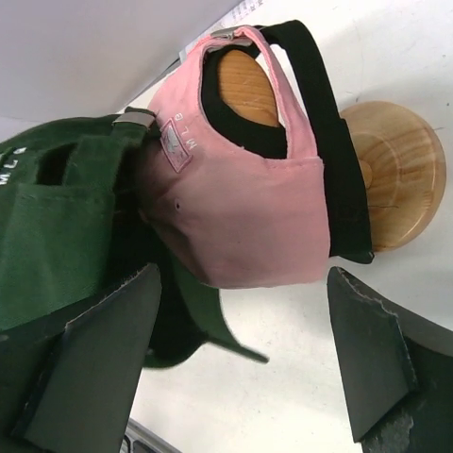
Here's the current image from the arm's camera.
Query: If the green cap near column 52, row 231 were nudged away from the picture's centre line, which way would it travel, left or right?
A. left B. right
Result: A.
Query: Going by the picture, should the green cap near column 52, row 231 be shifted left or right to make it less off-centre?
A. left B. right
Result: B.
Query: After a pan to centre the wooden stand near column 397, row 146 that goes twice as far as needed, on which side of centre does the wooden stand near column 397, row 146 end up, left or right?
A. right B. left
Result: B.
